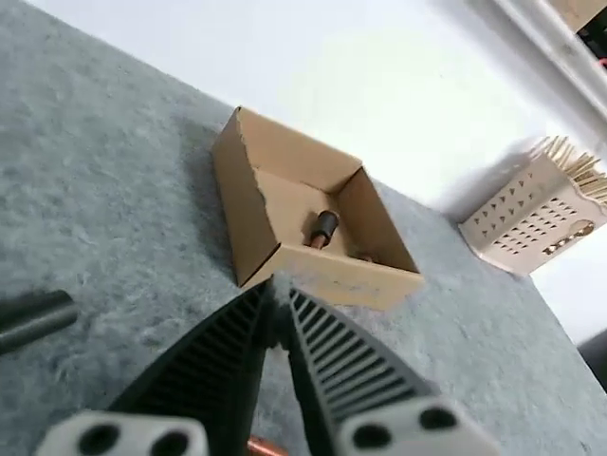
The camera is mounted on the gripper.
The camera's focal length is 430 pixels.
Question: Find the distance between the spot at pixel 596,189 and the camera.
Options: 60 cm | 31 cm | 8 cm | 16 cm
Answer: 60 cm

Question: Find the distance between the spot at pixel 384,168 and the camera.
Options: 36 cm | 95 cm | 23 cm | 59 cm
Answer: 59 cm

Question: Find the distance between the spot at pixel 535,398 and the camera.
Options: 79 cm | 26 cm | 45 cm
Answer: 45 cm

